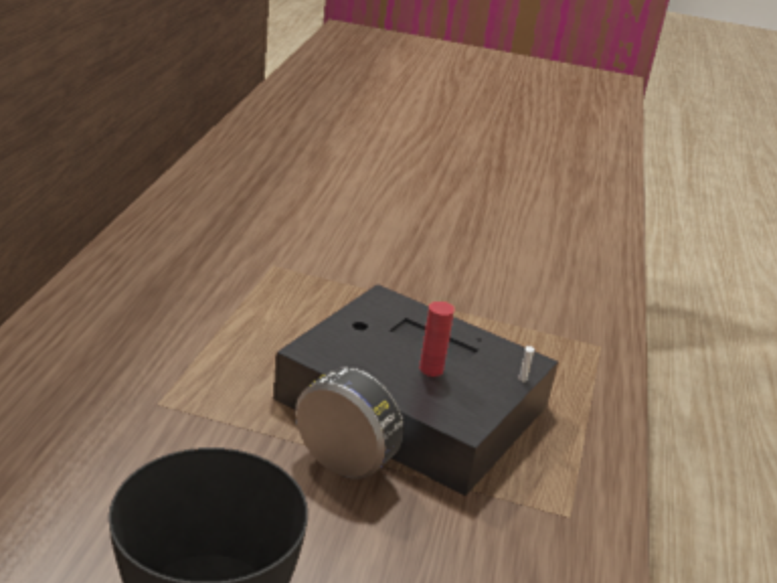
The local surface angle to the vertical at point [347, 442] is 0°.
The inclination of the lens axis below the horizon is 30°.
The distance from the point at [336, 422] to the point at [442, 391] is 10.4 centimetres.
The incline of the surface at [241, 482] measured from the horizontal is 82°.
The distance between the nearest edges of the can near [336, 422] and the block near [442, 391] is 1.4 centimetres.
